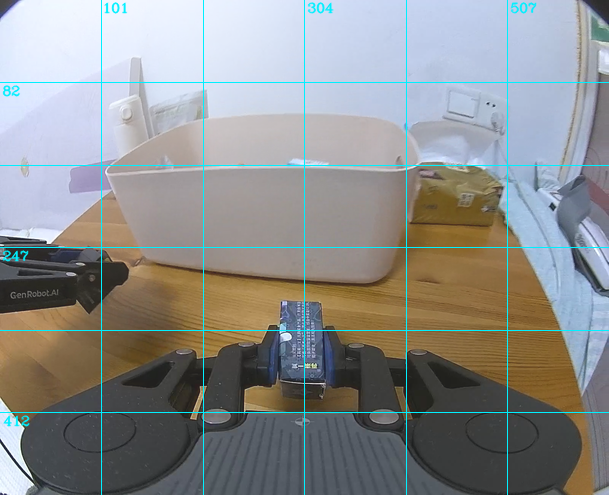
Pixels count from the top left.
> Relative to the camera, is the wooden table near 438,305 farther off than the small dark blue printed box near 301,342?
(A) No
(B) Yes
(B) Yes
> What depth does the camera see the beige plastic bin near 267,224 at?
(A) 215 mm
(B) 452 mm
(A) 215 mm
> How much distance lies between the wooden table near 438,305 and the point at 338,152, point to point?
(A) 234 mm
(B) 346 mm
(A) 234 mm
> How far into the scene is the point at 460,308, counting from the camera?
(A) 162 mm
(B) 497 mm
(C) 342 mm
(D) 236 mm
(D) 236 mm
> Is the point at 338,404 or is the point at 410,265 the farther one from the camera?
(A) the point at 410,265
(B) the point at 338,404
(A) the point at 410,265
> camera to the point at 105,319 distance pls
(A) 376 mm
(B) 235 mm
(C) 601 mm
(B) 235 mm
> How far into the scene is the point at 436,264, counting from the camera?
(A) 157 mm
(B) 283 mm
(B) 283 mm
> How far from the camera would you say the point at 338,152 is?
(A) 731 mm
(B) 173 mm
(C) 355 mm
(C) 355 mm
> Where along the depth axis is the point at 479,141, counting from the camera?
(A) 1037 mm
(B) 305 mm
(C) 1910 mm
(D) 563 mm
(B) 305 mm
